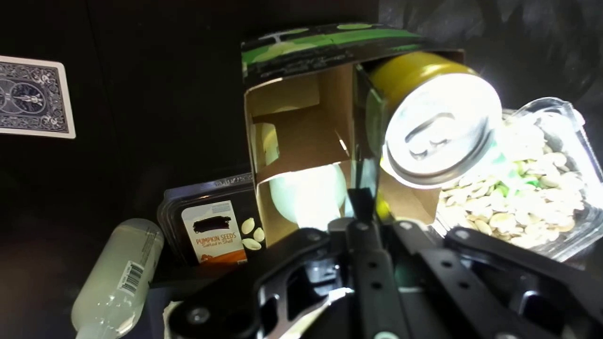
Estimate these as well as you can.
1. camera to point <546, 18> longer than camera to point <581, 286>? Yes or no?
Yes
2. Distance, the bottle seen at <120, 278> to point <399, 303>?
26.3 cm
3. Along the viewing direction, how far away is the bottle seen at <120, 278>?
27.6 cm
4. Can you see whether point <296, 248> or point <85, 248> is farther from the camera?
Point <85, 248>
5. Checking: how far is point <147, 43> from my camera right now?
26.9 cm
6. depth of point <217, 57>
28.1 cm
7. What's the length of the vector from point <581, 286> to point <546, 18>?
29.6 cm
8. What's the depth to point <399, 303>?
8.1 cm
